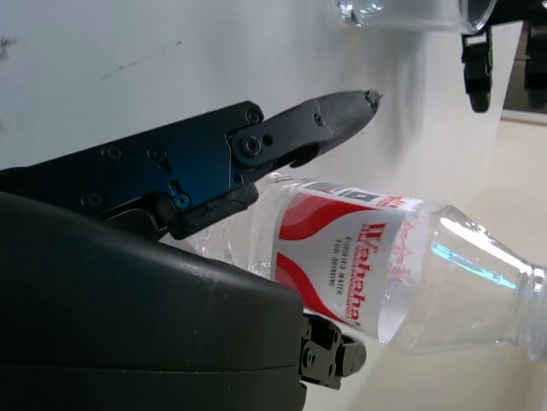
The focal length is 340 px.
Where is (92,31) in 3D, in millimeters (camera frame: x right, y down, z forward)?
(-65, -61, 116)

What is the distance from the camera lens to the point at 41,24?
0.105 meters

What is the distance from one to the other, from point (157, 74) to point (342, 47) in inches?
5.37

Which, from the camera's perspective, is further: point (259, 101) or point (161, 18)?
point (259, 101)

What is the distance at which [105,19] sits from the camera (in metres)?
0.117

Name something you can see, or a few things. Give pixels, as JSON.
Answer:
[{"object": "bottle", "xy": [402, 273]}]

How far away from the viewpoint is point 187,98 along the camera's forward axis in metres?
0.152

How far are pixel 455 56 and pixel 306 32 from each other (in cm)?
29.5

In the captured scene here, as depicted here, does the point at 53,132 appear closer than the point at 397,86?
Yes

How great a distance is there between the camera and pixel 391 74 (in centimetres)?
29.0

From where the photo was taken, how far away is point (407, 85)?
32.1 cm

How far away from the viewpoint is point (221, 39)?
0.506ft

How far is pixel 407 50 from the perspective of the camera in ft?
0.972

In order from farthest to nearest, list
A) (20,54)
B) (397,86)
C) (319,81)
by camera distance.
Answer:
(397,86), (319,81), (20,54)

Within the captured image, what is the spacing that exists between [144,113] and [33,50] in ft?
0.134

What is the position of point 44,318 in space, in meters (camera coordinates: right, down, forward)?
(-0.033, 0.016, 0.047)

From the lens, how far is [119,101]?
0.427 ft

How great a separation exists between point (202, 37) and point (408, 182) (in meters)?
0.334
